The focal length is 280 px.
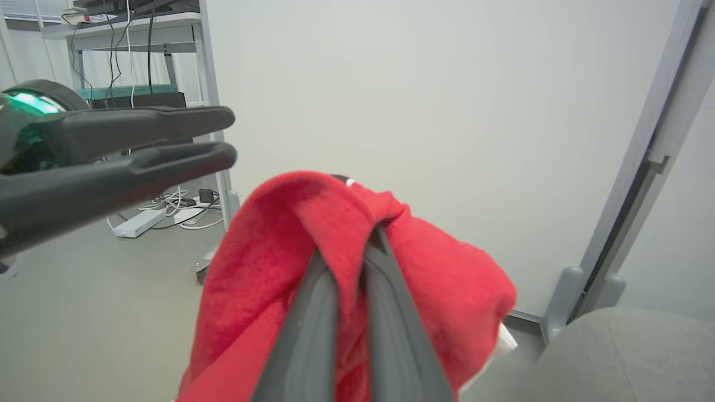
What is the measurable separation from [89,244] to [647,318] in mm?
1587

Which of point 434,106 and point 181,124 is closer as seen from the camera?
point 181,124

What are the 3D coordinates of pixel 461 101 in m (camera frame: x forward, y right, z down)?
(0.560, 0.221, -0.203)

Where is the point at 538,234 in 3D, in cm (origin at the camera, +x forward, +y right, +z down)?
(60.1, 41.0, 7.7)

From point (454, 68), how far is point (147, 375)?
3.063ft

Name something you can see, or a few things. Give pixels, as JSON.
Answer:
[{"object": "fabric", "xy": [262, 246]}]

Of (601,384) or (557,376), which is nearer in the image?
(601,384)

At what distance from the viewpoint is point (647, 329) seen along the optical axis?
1.030 feet

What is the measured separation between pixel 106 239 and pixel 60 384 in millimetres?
669

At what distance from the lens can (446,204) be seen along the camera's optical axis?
65.7 cm

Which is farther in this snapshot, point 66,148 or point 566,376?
point 566,376

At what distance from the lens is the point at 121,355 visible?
2.076 ft

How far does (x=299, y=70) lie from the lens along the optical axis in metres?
0.670

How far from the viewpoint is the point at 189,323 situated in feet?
2.377

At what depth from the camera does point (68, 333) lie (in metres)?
0.679

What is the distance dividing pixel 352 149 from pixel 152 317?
71.2cm

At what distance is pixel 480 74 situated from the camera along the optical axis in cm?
52.9

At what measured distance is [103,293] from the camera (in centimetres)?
81.2
